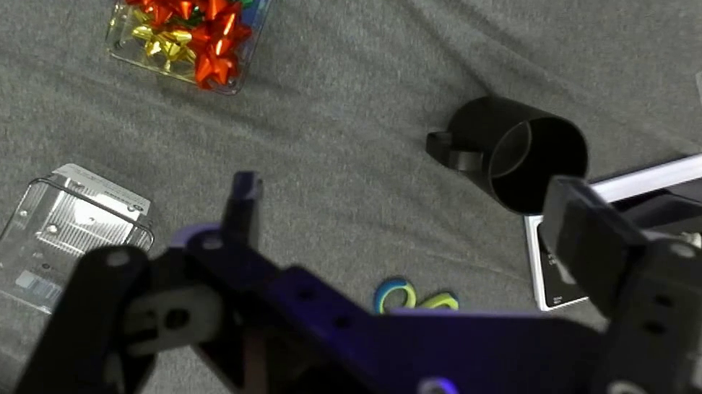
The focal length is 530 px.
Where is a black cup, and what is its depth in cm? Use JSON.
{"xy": [535, 143], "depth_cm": 44.8}
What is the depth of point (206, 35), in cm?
35.2
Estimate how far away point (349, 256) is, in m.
0.508
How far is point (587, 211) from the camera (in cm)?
13.8
